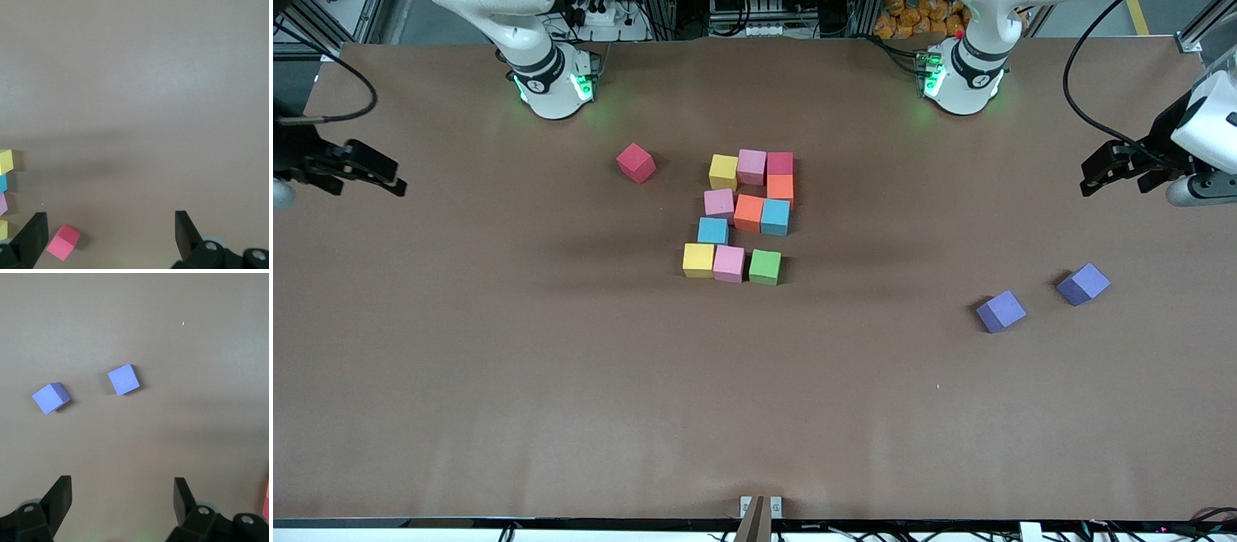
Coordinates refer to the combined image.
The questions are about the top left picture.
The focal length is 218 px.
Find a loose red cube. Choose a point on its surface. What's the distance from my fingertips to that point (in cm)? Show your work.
Where the fingertips would meet: at (112, 214), depth ≈ 16.4 cm
Loose red cube: at (62, 242), depth ≈ 60.6 cm
Ahead = object depth - fingertip depth = 60.6 - 16.4 = 44.2 cm
Right of the fingertips ≈ -16.8 cm
Down from the fingertips ≈ 24.3 cm
Straight-line distance = √(ahead² + right² + down²) = √(44.2² + (-16.8)² + 24.3²) = 53.2 cm
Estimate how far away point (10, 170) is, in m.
0.62
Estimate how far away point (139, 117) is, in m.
0.60
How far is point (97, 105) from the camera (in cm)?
59.6
